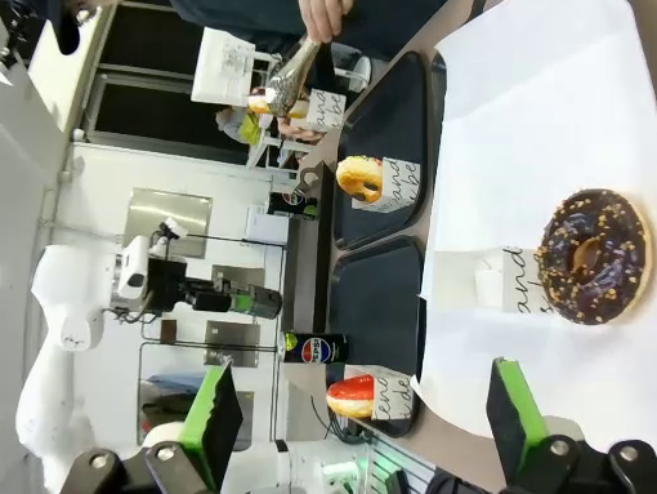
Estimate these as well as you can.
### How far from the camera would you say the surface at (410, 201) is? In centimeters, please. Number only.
59.0

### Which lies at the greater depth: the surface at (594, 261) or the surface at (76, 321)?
surface at (76, 321)

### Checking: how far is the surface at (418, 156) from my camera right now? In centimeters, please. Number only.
58.9

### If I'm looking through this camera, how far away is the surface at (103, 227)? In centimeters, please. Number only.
341.4

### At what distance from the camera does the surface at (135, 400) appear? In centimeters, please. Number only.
324.9

